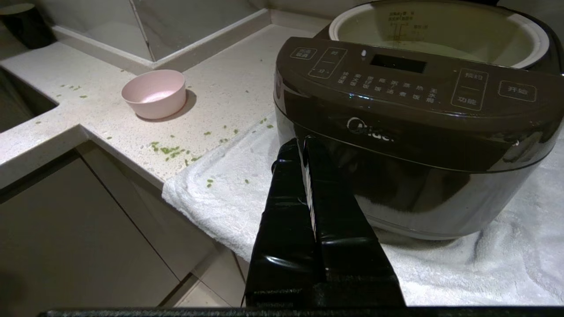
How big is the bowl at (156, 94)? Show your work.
Physical span ≈ 12.0 cm
Opposite edges: (124, 99), (185, 90)
Span in pixels = √((185 - 124)² + (99 - 90)²) = 62 px
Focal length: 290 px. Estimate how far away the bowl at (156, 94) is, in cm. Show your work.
Depth = focal length × physical span / span in pixels = 290 × 12.0 / 62 = 56.1 cm
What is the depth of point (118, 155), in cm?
50.1
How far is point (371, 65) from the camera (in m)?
0.239
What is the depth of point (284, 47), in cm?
27.8
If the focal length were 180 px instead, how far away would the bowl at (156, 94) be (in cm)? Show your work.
Depth = focal length × physical span / span in pixels = 180 × 12.0 / 62 = 34.8 cm
